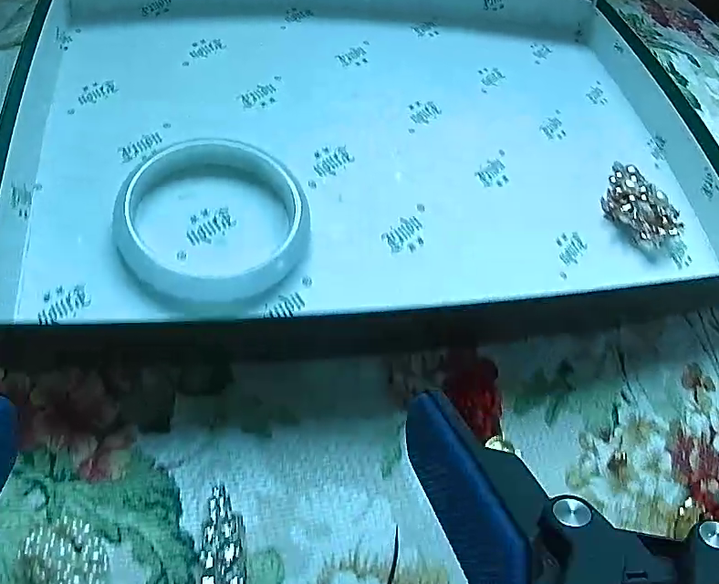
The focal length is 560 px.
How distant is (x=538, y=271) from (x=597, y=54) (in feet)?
0.644

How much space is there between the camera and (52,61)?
0.211 meters

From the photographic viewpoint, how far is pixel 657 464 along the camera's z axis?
0.190m

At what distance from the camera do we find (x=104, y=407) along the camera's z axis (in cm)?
15.5

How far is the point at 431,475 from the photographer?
4.36 inches

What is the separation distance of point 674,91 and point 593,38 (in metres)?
0.079

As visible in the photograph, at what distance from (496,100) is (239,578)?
0.790ft

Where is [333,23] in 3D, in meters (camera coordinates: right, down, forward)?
(-0.008, -0.142, 0.276)

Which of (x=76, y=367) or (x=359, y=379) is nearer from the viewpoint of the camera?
(x=76, y=367)

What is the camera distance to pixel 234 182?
206mm

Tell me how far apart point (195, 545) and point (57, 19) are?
23.7 cm

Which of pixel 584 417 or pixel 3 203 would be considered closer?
pixel 3 203

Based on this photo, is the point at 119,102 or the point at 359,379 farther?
the point at 119,102

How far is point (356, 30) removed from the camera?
276mm

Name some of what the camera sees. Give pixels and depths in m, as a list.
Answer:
- rhinestone clip [224, 561]: 0.139 m

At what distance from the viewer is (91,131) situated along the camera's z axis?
0.672 ft

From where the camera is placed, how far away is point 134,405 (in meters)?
0.158

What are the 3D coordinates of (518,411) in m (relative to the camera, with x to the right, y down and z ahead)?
(0.057, 0.041, 0.188)
